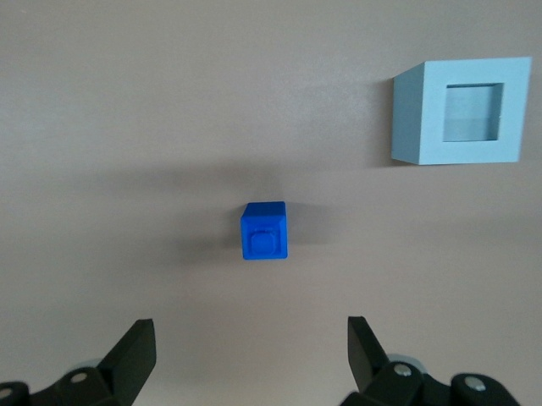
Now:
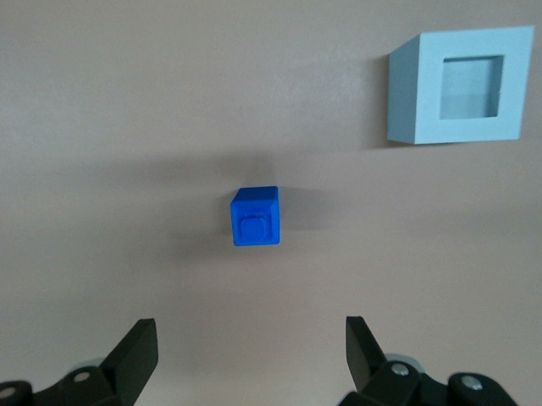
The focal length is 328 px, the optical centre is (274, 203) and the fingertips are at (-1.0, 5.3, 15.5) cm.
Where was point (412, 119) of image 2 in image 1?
[417, 141]
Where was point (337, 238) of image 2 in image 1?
[342, 252]
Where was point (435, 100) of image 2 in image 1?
[439, 123]
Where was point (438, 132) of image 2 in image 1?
[441, 154]
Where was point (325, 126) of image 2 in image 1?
[332, 145]
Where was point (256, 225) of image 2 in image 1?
[265, 240]
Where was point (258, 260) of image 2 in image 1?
[265, 272]
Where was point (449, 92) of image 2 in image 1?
[451, 116]
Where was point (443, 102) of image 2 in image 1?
[446, 126]
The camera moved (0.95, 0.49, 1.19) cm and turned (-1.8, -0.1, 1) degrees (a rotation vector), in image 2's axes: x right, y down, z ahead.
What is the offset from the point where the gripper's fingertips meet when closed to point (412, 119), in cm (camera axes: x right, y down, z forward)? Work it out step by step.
Same point in image 1: (417, 141)
Lens distortion: small
Corrected for the turn = (417, 141) rotated by (1.8, 0.1, -1) degrees = (417, 128)
Shift in y = 128 - 119 = 9 px, too small to triangulate
Estimated depth: about 28.6 cm
Right of the camera: about 12.2 cm
Down from the camera: about -7.4 cm
Offset = (right, down, depth) - fingertips = (12.2, -7.4, 28.6) - (-1.0, 5.3, 15.5) = (13.2, -12.7, 13.1) cm
Would the fingertips close on that exact spot? no
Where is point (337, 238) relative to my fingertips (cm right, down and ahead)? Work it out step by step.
Same point in image 1: (342, 252)
Lens distortion: small
Corrected for the turn = (342, 252) rotated by (1.8, 0.1, -1) degrees = (343, 240)
Shift in x = 343 - 337 = 6 px, too small to triangulate
Estimated depth: about 38.9 cm
Right of the camera = (x - centre x) * depth / focal length = (337 - 274) * 38.9 / 328 = 7.5 cm
Down from the camera = (y - centre y) * depth / focal length = (238 - 203) * 38.9 / 328 = 4.2 cm
Offset = (right, down, depth) - fingertips = (7.5, 4.2, 38.9) - (-1.0, 5.3, 15.5) = (8.5, -1.1, 23.4) cm
Would the fingertips close on that exact spot? no
